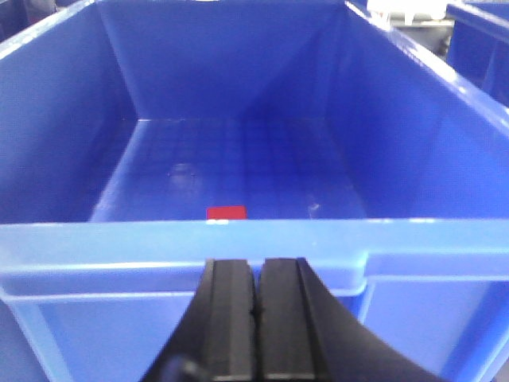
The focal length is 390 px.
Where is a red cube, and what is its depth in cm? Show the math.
Position in the image: (227, 213)
Endpoints: (206, 212), (246, 212)
Span in pixels = 246 - 206 = 40 px
Real span ~ 3.7 cm
Distance from the camera = focal length * real span / span in pixels = 390 * 3.7 / 40 = 36.1 cm
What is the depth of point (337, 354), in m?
0.071
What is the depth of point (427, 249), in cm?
15.2
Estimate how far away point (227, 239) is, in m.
0.153
